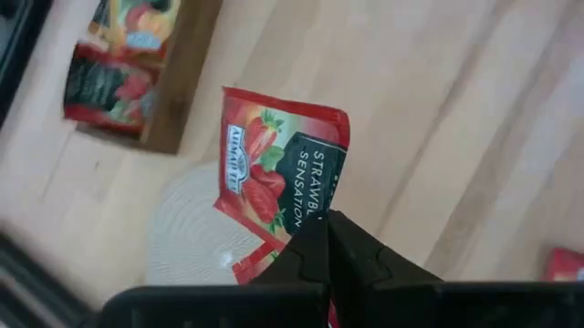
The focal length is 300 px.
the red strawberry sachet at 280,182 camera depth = 11.9 cm
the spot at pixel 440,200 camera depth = 24.6 cm
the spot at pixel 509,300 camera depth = 3.5 cm
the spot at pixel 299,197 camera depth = 11.5 cm
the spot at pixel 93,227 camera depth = 36.0 cm
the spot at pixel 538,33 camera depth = 22.9 cm
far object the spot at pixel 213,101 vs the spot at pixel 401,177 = the spot at pixel 213,101
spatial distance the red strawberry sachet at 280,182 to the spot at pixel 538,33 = 25.2 cm
